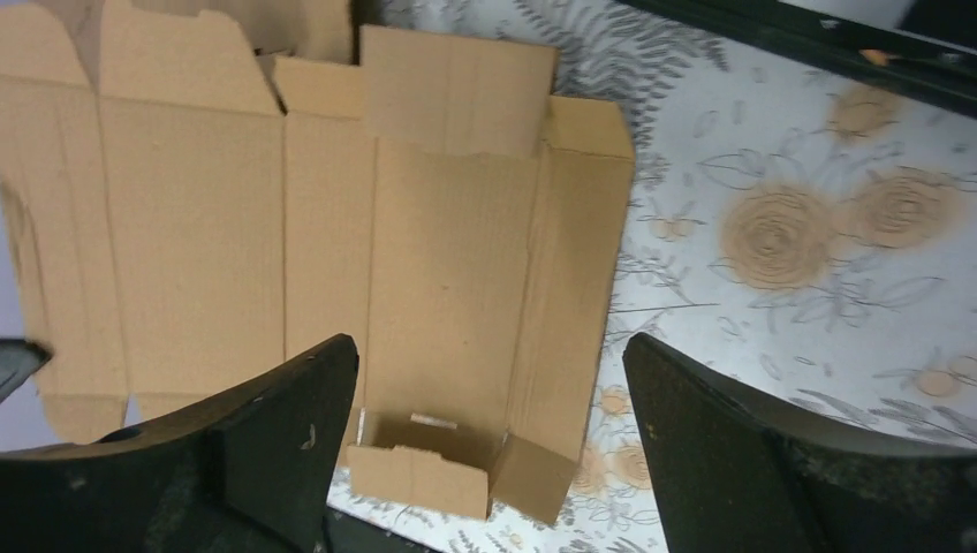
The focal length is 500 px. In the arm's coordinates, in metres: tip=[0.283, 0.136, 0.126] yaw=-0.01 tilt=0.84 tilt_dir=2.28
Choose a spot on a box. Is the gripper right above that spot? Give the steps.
Box: pixel (395, 216)
Where the gripper would land: (643, 262)
Error right in the picture ≈ -0.121 m
Error up in the picture ≈ 0.019 m
Picture right, in the arm's axes = (cos(yaw), sin(yaw)) = (cos(-0.01), sin(-0.01)) = (1.000, -0.010)
Picture up, in the arm's axes = (-sin(yaw), cos(yaw)) = (0.010, 1.000)
Move = error right · picture right + error up · picture up = -0.121 · (1.000, -0.010) + 0.019 · (0.010, 1.000) = (-0.121, 0.020) m
Goal = tip + move = (0.283, 0.136) + (-0.121, 0.020) = (0.162, 0.156) m
Distance to move = √((-0.121)² + 0.020²) = 0.123 m
Lined up (within 0.02 m)? 0.123 ≥ 0.02, so no
